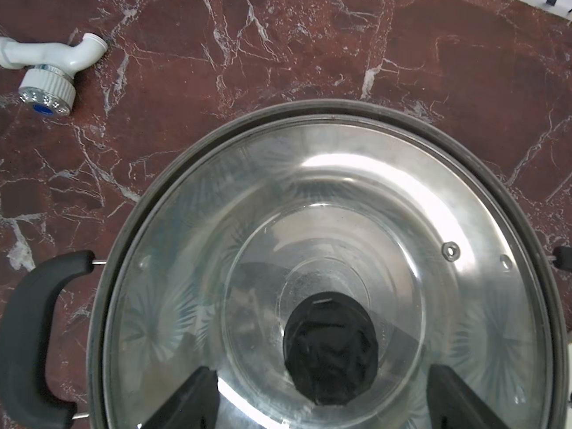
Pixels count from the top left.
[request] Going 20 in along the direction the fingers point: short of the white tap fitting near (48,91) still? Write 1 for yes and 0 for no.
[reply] 0
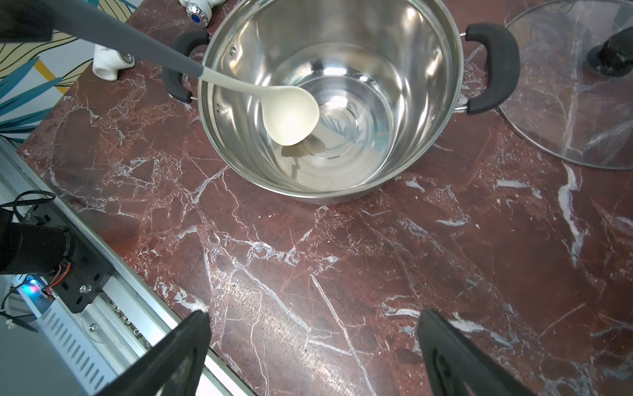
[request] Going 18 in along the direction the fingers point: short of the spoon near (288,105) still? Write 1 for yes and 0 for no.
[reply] 0
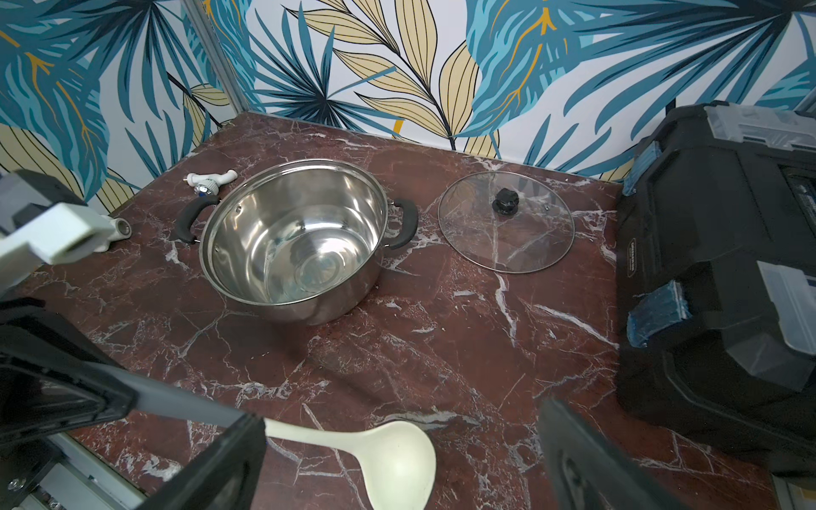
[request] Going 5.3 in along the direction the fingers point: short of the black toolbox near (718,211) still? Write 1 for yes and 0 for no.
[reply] 1
